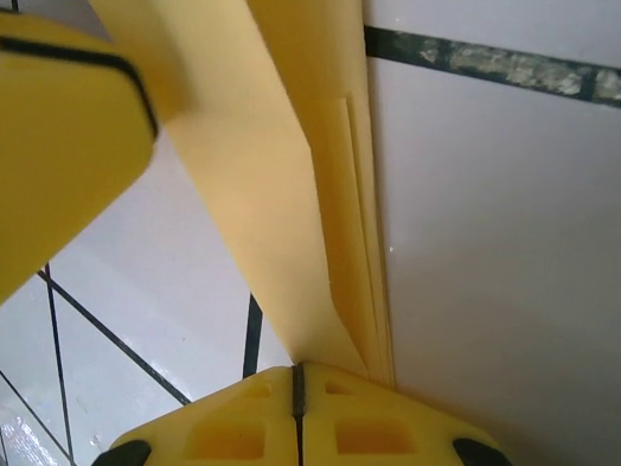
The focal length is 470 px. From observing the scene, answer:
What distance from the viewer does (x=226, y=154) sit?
8.1 cm

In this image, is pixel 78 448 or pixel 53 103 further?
pixel 78 448

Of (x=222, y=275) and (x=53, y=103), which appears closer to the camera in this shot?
(x=53, y=103)

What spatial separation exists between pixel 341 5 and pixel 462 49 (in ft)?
0.06

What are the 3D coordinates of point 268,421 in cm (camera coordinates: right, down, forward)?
(-0.6, 2.8, 6.9)

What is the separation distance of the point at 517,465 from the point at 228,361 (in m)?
0.07

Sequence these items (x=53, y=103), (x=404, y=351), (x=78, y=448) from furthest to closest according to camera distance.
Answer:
(x=78, y=448), (x=404, y=351), (x=53, y=103)

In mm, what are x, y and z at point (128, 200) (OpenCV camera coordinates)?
(-47, -8, 119)

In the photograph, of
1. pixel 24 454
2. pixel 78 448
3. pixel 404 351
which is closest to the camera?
pixel 404 351

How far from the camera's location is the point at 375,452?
0.07 m

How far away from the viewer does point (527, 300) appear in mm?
64

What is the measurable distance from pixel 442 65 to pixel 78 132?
0.05 m

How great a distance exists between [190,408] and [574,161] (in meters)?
0.06

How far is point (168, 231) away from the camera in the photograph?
11.2 centimetres

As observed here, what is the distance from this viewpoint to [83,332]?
16.2 centimetres

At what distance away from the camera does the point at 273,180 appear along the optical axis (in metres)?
0.08

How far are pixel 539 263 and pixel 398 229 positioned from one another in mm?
20

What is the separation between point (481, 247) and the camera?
0.217 ft

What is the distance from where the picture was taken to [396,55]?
0.213 ft

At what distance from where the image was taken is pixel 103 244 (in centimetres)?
13.4

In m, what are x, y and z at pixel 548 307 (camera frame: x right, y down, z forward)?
(0.031, 0.010, 0.063)

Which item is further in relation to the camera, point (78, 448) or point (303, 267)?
point (78, 448)

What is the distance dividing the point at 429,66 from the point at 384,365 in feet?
0.16
